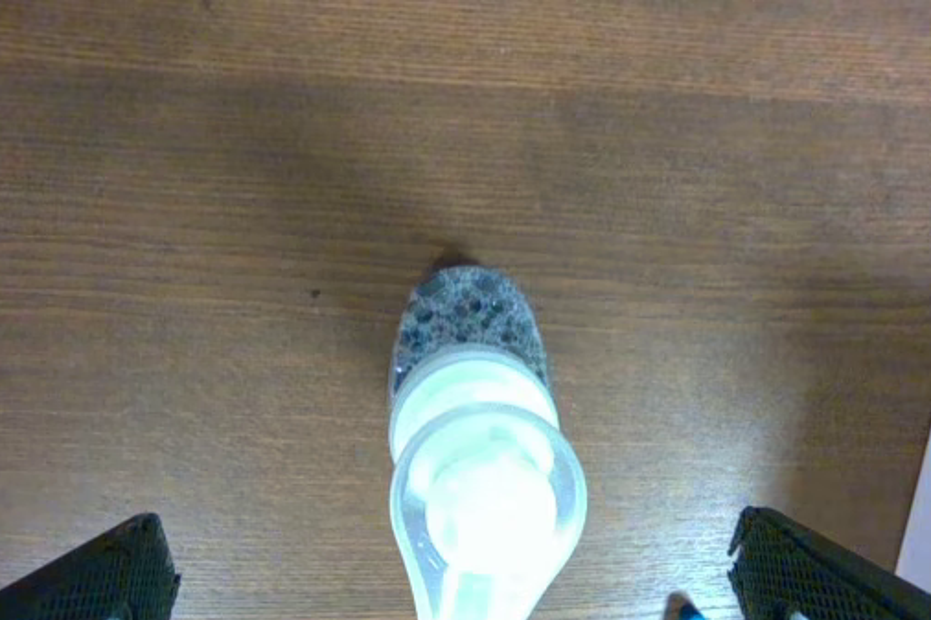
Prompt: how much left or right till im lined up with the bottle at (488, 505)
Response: Right: 0.006m.

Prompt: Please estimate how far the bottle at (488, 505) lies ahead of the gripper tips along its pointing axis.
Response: 0.009m.

